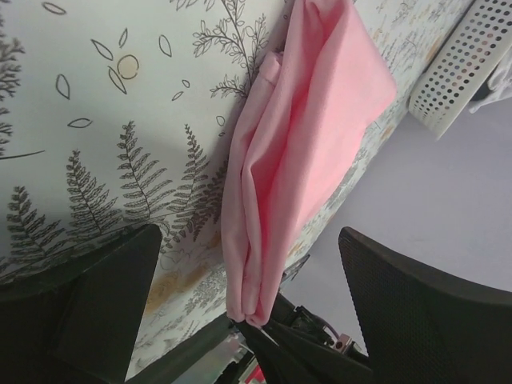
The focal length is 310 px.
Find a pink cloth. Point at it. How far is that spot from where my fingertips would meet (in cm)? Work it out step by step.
Where the fingertips would meet: pixel (246, 232), depth ≈ 14.9 cm
Pink cloth: pixel (317, 95), depth ≈ 14.8 cm
Ahead = object depth - fingertip depth = 14.8 - 14.9 = -0.1 cm
Right of the fingertips ≈ 3.3 cm
Down from the fingertips ≈ -6.5 cm
Straight-line distance = sqrt(ahead^2 + right^2 + down^2) = sqrt((-0.1)^2 + 3.3^2 + (-6.5)^2) = 7.3 cm
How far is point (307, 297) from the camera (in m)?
0.88
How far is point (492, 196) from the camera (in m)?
0.69
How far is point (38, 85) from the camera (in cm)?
7.5
